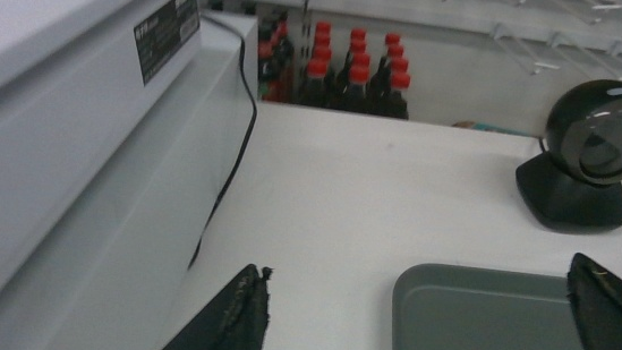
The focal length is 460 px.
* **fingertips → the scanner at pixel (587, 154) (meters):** 0.362
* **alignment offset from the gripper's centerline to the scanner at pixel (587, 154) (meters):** right 0.188 and down 0.124
